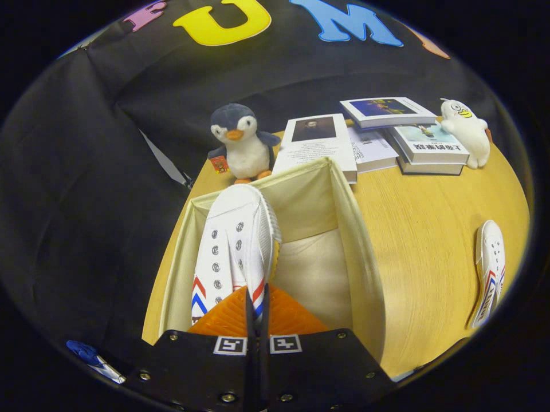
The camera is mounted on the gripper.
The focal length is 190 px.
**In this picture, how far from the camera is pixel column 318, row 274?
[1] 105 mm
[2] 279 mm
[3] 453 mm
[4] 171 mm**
[2]

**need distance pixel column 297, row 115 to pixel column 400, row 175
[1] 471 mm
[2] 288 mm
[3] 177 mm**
[1]

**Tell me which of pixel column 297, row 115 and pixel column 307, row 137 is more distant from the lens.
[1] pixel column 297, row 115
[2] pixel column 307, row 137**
[1]

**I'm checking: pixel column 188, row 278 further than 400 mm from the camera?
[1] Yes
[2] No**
[2]

